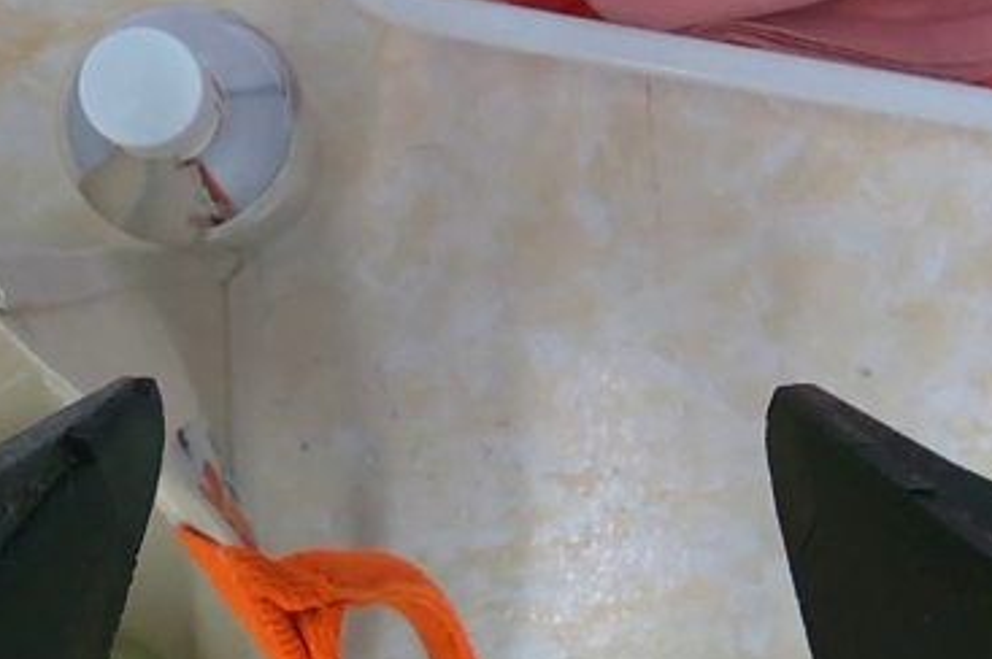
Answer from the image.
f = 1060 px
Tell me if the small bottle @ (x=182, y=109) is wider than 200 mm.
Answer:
No
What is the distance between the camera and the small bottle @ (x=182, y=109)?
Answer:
261 mm
